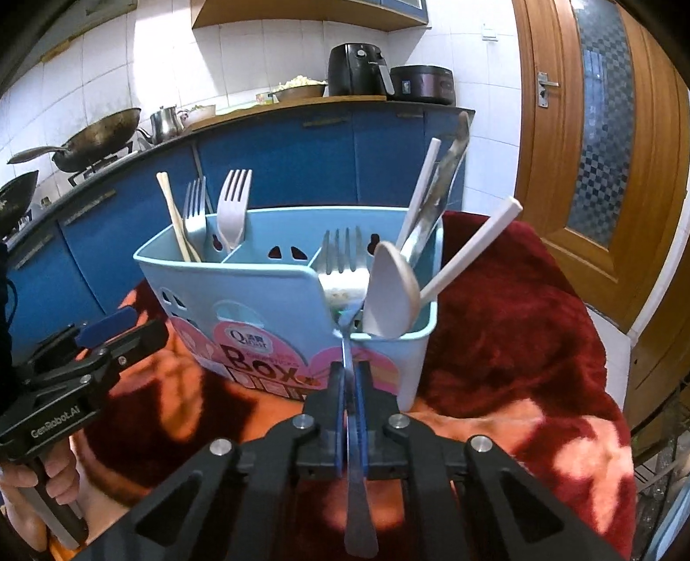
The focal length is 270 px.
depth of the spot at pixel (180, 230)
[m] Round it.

About 0.18 metres.

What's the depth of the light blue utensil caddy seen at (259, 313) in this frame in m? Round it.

I'd say 0.12 metres.

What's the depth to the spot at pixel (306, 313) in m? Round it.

Its depth is about 0.11 metres.

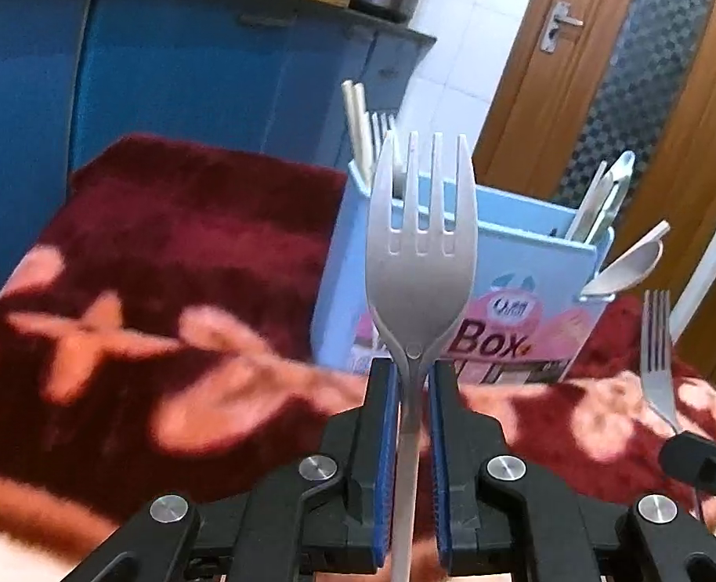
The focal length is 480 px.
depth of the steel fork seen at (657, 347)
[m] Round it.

About 0.18 metres.

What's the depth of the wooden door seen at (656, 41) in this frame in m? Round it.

I'd say 1.15 metres.

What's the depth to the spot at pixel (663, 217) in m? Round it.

Its depth is about 1.34 metres.

